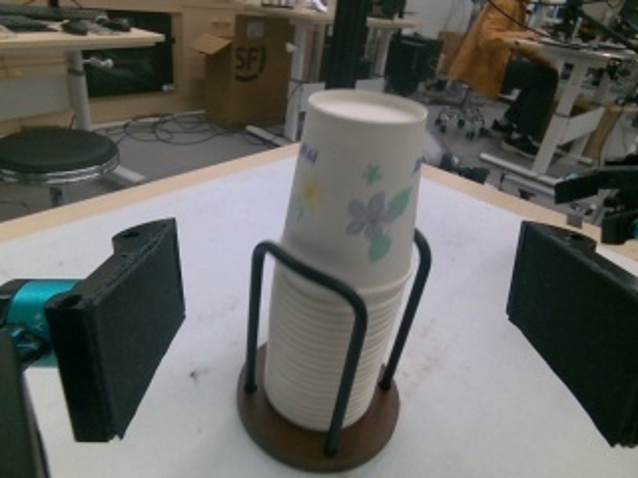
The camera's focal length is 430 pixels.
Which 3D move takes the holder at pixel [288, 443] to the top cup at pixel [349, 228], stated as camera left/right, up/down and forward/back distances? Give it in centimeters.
3.0 to the right / 12.4 up / 6.1 back

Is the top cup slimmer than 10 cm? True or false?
True.

